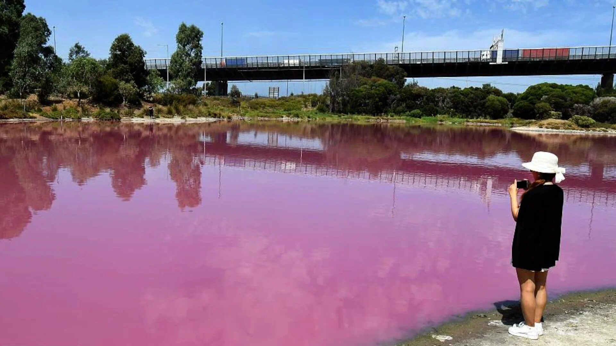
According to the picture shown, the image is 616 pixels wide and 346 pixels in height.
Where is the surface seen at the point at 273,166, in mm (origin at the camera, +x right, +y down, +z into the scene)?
(-951, -180, 13117)

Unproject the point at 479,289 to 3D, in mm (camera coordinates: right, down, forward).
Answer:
(1676, 1145, 4699)

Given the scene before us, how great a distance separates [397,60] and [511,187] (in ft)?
195

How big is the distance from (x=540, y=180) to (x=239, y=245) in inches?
137

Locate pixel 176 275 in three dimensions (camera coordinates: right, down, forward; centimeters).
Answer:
(-129, 101, 474)

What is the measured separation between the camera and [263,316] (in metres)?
3.96

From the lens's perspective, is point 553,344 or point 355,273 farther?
point 355,273

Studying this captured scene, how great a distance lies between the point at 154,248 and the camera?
18.1 feet

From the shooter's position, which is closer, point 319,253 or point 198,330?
point 198,330

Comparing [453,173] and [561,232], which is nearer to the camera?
[561,232]

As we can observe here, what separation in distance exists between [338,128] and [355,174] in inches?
845

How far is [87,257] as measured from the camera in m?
5.17

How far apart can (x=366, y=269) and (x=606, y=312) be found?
218cm

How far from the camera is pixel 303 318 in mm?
3961

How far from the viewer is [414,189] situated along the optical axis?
10.1 meters

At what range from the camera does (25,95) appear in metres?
33.7

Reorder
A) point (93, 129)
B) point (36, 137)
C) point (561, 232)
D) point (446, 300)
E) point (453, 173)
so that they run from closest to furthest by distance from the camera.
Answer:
point (446, 300)
point (561, 232)
point (453, 173)
point (36, 137)
point (93, 129)

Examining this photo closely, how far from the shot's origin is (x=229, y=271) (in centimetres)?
491

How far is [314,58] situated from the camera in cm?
6397

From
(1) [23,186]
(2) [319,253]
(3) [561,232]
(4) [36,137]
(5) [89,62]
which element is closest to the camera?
(2) [319,253]

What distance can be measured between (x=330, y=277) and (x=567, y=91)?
50.0 meters

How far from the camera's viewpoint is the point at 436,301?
4.40m

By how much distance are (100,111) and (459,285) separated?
32.3 metres
